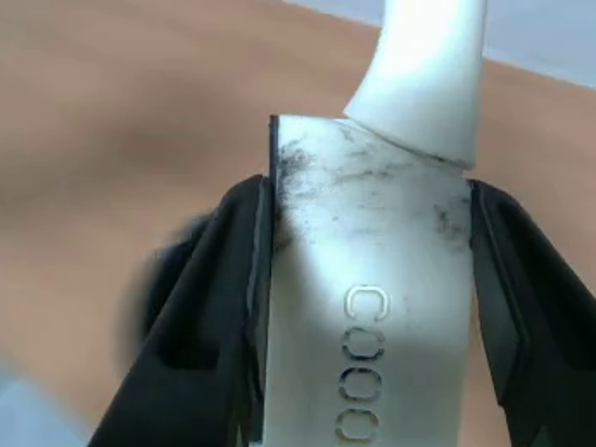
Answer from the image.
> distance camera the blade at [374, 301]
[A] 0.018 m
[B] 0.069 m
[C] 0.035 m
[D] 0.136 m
[D] 0.136 m
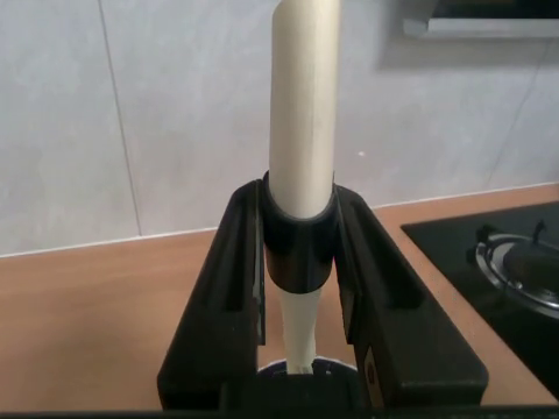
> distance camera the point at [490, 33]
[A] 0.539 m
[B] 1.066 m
[A] 0.539 m
